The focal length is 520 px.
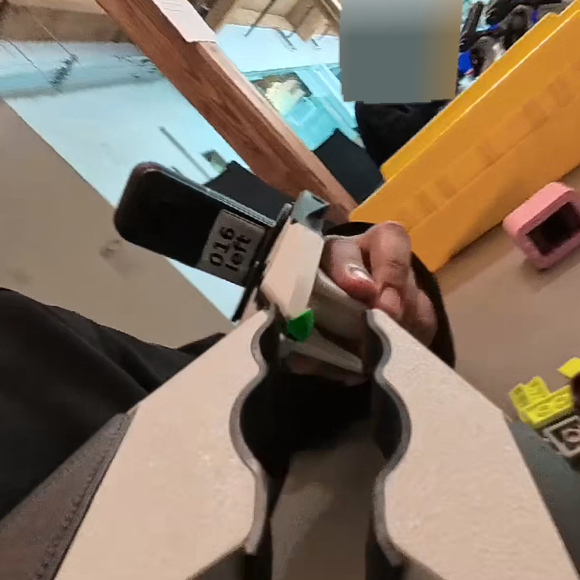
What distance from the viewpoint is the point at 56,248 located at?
173.15 inches

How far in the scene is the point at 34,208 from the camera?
14.274 feet

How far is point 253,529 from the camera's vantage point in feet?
0.228

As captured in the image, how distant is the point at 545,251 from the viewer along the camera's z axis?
351mm

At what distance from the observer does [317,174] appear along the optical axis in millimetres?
2037

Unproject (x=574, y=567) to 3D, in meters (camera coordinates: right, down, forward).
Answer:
(0.037, 0.037, 0.062)

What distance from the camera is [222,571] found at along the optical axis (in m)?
0.064

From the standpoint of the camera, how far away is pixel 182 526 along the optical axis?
0.071 m

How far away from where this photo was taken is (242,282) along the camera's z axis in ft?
1.082

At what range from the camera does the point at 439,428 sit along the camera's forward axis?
87 millimetres
